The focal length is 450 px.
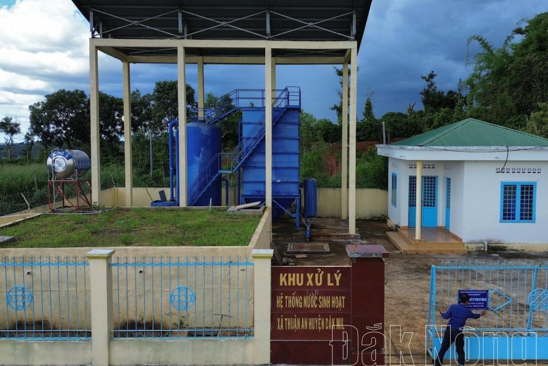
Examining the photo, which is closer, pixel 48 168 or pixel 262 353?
pixel 262 353

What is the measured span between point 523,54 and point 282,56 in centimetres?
1858

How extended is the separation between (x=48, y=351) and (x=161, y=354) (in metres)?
1.60

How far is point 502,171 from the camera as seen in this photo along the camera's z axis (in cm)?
1446

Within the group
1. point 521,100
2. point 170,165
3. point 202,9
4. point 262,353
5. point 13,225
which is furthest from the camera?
point 521,100

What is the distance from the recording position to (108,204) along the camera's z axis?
63.7 ft

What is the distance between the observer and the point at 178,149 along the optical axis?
672 inches

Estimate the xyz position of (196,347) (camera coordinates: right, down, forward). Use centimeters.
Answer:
(-110, 234, 634)

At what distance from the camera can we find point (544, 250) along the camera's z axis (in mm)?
14449

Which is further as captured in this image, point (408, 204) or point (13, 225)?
point (408, 204)

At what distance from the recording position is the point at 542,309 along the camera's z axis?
7.27 m

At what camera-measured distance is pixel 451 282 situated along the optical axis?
35.7 feet

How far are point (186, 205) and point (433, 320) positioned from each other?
1072cm

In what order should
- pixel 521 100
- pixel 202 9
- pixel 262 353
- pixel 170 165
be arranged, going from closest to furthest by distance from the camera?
1. pixel 262 353
2. pixel 202 9
3. pixel 170 165
4. pixel 521 100

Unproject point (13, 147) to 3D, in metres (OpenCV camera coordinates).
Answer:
(-19.52, -2.68, 33.24)

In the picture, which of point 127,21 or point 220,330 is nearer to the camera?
point 220,330

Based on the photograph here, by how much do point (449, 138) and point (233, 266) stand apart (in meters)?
10.6

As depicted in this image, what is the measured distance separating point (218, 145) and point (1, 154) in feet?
65.4

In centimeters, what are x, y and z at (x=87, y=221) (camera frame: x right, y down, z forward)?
(-526, 110, 1255)

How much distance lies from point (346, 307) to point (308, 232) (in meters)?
9.38

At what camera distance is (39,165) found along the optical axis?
2288 centimetres

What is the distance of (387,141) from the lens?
36479mm

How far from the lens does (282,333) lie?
6.40 meters
